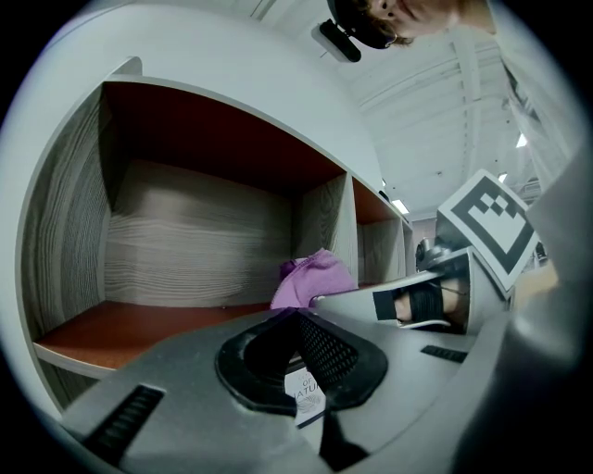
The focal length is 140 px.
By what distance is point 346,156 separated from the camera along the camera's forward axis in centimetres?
47.8

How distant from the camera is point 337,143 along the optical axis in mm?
460

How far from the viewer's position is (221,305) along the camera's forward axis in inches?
7.27

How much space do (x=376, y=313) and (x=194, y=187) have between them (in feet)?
0.862

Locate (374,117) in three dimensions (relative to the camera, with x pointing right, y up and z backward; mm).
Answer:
(980, 1503, -1278)

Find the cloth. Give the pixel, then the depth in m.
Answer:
(317, 279), 0.137 m

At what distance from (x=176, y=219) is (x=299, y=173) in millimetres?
190

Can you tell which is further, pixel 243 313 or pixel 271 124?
pixel 243 313

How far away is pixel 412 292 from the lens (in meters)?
0.071

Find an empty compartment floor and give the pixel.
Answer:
(140, 324)

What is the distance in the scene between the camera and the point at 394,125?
132.0 cm

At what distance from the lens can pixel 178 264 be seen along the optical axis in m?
0.157

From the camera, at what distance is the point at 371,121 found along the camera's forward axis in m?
1.358

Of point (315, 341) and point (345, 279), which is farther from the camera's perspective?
point (345, 279)

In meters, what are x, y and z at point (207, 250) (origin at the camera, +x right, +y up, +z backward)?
(-0.129, -0.018, -0.184)

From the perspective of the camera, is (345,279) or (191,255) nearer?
(345,279)

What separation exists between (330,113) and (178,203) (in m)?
0.665

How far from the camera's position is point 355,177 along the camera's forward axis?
199mm

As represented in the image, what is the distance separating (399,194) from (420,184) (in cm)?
63.1
